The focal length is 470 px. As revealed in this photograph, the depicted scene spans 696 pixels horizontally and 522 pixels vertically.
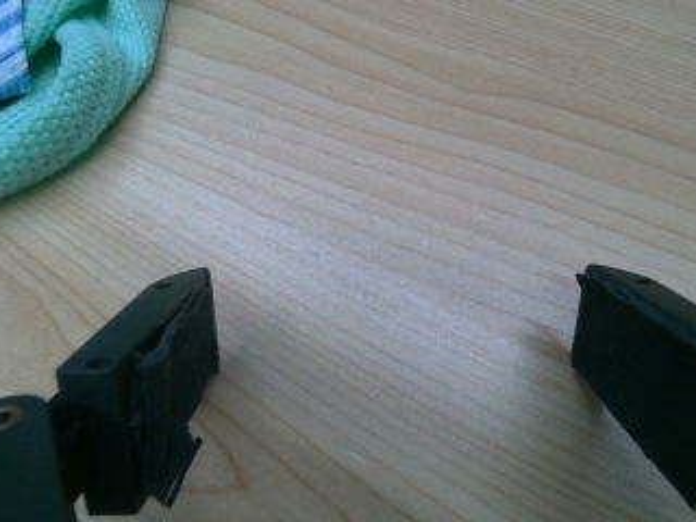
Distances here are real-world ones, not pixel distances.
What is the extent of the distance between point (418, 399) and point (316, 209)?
5.3 centimetres

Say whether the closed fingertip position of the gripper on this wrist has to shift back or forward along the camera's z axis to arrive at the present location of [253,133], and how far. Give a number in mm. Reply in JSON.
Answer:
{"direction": "forward", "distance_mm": 23}

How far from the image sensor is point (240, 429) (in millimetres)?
97

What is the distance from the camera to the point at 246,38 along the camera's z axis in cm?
15.6

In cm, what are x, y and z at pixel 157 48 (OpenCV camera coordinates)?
(-6.1, -6.9, 15.3)

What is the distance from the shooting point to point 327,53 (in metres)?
0.152

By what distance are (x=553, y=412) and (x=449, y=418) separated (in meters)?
0.022

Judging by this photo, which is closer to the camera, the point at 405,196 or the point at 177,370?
the point at 177,370

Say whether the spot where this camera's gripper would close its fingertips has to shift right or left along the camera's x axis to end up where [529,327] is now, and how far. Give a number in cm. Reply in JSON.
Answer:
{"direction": "right", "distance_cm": 3.0}

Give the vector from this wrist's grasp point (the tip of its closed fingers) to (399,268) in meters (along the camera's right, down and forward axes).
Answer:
(0.002, -0.005, 0.002)

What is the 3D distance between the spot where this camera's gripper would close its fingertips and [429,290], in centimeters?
0.9

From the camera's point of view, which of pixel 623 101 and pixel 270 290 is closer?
pixel 270 290

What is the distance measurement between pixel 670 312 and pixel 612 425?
0.039 meters

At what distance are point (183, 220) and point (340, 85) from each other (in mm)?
63

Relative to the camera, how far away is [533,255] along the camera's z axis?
0.377 ft

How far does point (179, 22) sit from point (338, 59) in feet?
0.189

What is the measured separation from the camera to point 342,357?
0.104m

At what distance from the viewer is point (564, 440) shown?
3.72 inches

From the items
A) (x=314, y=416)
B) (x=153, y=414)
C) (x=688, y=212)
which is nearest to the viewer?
(x=153, y=414)

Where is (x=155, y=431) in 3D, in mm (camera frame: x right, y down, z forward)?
(-26, 23, 64)

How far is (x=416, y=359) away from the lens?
0.338 feet

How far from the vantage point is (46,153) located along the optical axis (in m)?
0.121

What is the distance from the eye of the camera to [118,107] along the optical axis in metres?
0.135

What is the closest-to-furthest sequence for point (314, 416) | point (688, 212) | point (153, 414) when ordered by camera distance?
point (153, 414), point (314, 416), point (688, 212)

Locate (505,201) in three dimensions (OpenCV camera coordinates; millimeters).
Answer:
(41, -16, 123)

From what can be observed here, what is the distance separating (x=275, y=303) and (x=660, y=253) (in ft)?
0.311

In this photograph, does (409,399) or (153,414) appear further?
(409,399)
